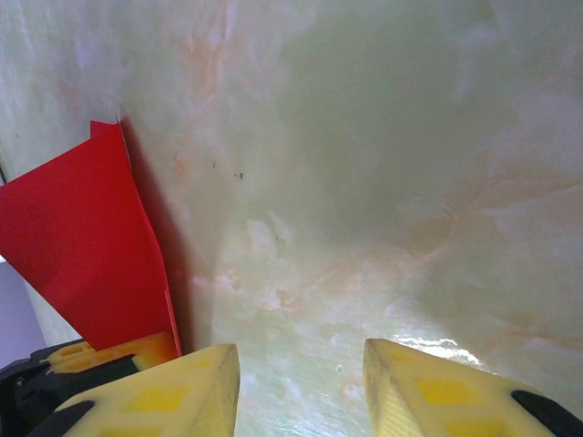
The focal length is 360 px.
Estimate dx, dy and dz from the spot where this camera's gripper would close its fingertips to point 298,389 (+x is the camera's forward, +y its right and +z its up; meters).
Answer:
(0.054, 0.000, -0.034)

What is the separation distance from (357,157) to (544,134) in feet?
0.145

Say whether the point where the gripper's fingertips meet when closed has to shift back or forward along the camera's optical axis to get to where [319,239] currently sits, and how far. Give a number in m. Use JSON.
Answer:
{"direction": "forward", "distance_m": 0.026}

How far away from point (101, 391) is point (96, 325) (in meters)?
0.140

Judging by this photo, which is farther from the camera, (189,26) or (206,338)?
(206,338)

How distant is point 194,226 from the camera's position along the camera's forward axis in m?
0.168

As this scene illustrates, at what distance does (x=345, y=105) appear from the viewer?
0.099 metres

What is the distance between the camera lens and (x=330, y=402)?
0.446 feet

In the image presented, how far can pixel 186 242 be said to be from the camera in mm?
178

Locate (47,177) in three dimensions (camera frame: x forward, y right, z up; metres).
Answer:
(0.172, -0.121, 0.020)

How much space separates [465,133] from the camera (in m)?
0.080

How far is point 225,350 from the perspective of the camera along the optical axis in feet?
0.279

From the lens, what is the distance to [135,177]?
198mm

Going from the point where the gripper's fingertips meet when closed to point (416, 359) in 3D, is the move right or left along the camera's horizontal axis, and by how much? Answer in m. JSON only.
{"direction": "right", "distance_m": 0.025}

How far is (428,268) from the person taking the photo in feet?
0.312

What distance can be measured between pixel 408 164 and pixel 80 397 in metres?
0.088

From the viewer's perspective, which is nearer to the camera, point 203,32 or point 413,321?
point 413,321

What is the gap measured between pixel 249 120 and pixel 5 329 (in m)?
0.690

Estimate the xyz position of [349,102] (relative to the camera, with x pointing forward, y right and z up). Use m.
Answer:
(0.098, 0.015, 0.032)

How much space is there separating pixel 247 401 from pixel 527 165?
0.164 metres

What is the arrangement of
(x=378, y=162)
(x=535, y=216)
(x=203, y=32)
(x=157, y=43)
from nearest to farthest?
(x=535, y=216), (x=378, y=162), (x=203, y=32), (x=157, y=43)

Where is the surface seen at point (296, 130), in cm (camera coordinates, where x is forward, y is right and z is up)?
(11.3, 0.1, 2.8)

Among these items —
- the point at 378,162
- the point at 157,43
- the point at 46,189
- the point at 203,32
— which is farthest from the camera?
the point at 46,189

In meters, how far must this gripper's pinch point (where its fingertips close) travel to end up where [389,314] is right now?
0.032

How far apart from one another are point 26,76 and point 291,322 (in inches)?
11.75

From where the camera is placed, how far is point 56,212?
0.174 meters

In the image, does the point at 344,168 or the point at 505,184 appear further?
the point at 344,168
